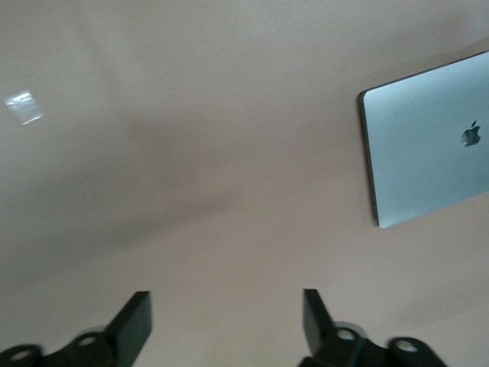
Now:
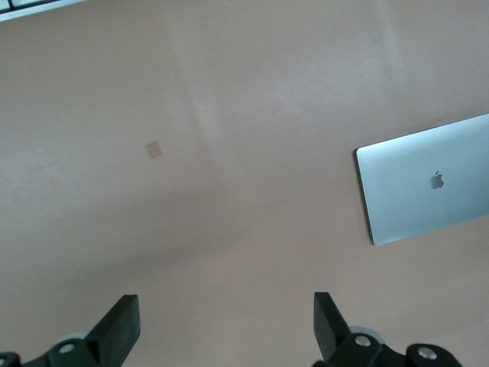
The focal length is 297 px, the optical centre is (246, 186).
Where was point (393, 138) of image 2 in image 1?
[419, 73]
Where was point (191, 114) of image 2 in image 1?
[84, 38]
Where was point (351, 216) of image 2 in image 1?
[350, 192]
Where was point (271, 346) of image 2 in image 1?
[245, 355]
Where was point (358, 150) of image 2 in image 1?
[366, 94]
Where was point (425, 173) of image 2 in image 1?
[457, 125]
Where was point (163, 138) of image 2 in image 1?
[39, 86]
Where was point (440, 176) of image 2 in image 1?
[477, 128]
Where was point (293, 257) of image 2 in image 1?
[269, 251]
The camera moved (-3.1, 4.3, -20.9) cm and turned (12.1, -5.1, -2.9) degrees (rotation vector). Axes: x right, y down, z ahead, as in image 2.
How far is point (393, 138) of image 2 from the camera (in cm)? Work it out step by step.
Same point in image 1: (419, 73)
Lens distortion: small
With the camera's turn undone = (419, 73) rotated by (-12.1, 5.1, 2.9) degrees = (450, 145)
Shift in x = 450 - 393 = 57 px
Pixels from centre = 450 - 246 = 204 px
Depth = (focal length · move right - pixels from centre · move ahead) / shift = (297 · (-3.1) - 204 · (-20.9)) / 57 = (-920.7 - (-4263.6)) / 57 = 3342.9 / 57 = 58.6 cm
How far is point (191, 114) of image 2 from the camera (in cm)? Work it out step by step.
Same point in image 1: (84, 38)
Lens distortion: small
With the camera's turn undone = (84, 38) rotated by (-12.1, 5.1, 2.9) degrees = (133, 108)
Shift in x = 133 - 191 = -58 px
Pixels from centre = 133 - 246 = -113 px
Depth = (focal length · move right - pixels from centre · move ahead) / shift = (297 · (-3.1) - (-113) · (-20.9)) / (-58) = (-920.7 - 2361.7) / (-58) = -3282.4 / (-58) = 56.6 cm
